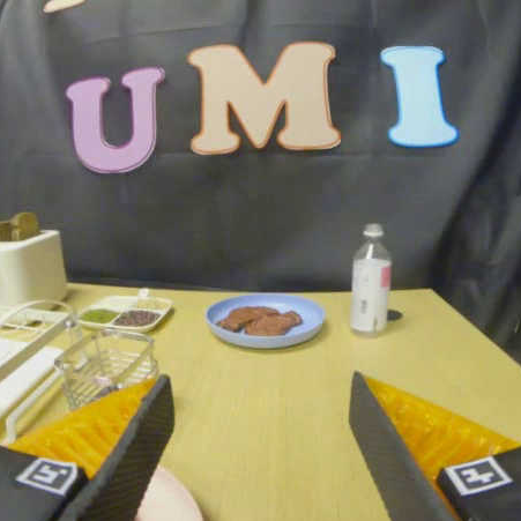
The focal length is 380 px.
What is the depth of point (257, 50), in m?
0.812
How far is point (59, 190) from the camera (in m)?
0.882
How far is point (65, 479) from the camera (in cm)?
5.8
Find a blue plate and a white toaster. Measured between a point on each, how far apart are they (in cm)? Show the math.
Blue plate: at (280, 300), depth ≈ 71.0 cm
White toaster: at (17, 269), depth ≈ 52.6 cm
Gap in the image plane ≈ 44.7 cm
Depth gap = 71.0 - 52.6 = 18.4 cm
Straight-line distance = sqrt(gap in the image plane^2 + depth gap^2) = sqrt(44.7^2 + 18.4^2) = 48.3 cm
